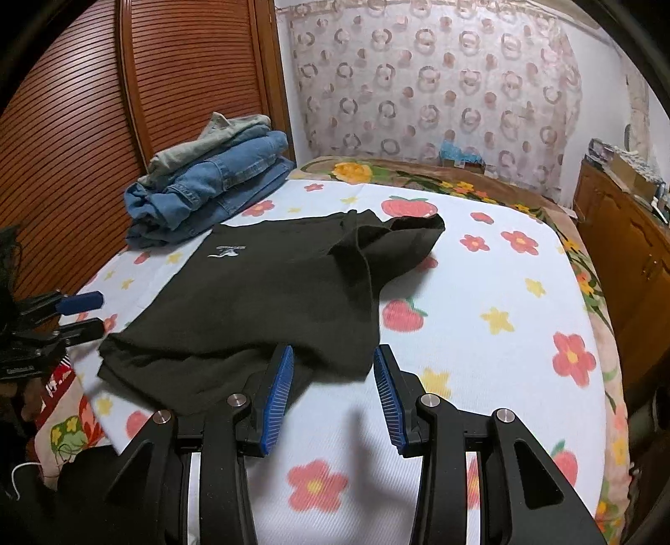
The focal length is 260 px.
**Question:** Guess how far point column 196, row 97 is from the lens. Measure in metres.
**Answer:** 0.702 metres from the camera.

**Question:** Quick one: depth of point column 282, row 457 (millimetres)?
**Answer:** Maybe 130 millimetres.

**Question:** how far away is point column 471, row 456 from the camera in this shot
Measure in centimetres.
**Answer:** 10.9 centimetres from the camera.

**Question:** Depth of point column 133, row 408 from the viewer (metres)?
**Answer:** It's 0.151 metres away.

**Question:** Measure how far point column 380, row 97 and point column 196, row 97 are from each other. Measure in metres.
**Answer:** 1.388 metres or so.

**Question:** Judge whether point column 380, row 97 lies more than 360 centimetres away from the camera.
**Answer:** no

